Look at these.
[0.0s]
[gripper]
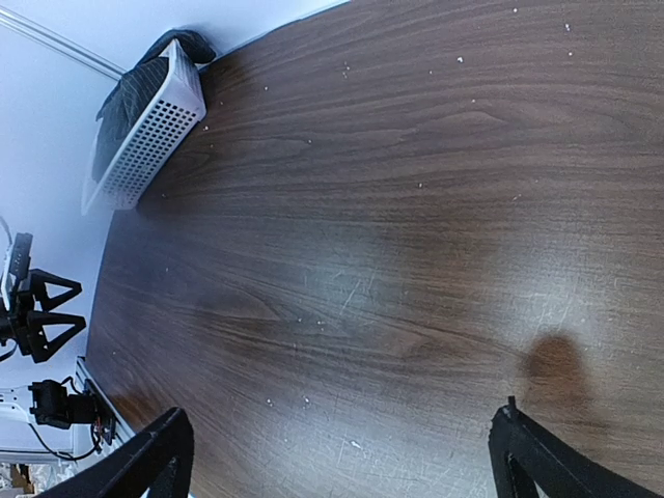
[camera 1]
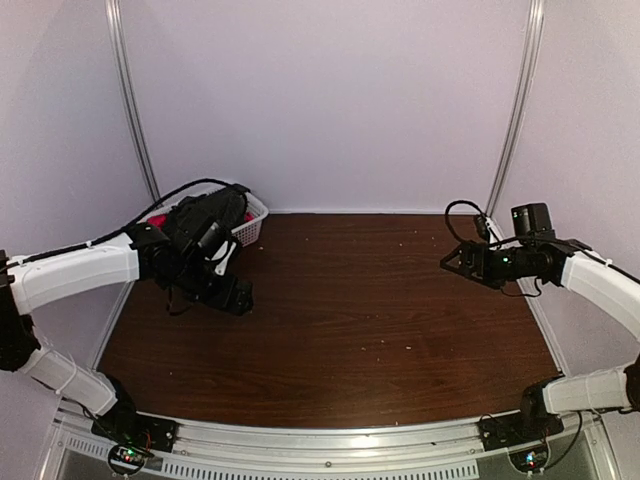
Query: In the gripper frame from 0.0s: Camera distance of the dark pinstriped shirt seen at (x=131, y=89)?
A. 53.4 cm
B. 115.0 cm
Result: A
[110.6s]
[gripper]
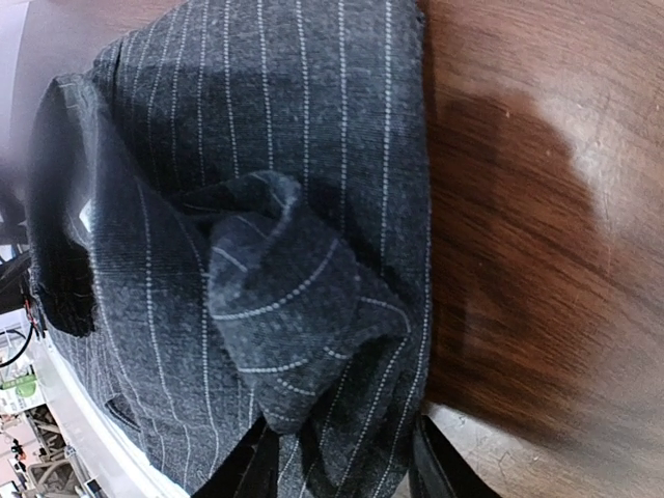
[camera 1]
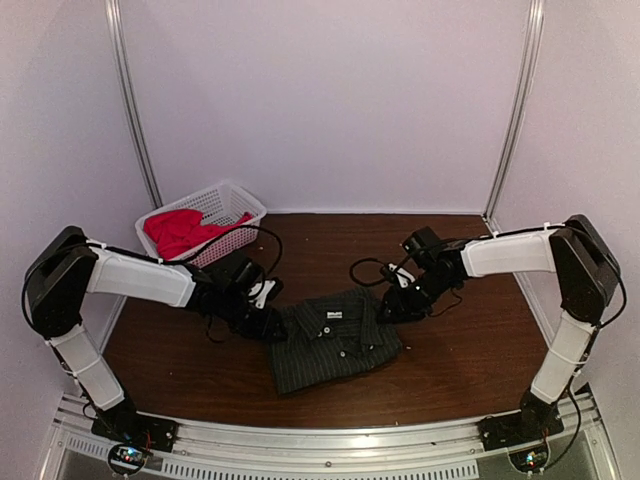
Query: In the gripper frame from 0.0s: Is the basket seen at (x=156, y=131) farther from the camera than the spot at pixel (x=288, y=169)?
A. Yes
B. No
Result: A
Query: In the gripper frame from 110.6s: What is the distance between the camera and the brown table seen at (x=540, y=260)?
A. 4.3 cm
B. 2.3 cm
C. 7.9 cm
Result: C
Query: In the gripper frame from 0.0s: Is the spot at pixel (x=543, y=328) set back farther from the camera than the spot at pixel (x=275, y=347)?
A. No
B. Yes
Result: A
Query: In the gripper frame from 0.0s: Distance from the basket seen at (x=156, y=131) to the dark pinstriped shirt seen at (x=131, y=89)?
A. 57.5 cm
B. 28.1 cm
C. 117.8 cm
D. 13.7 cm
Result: D
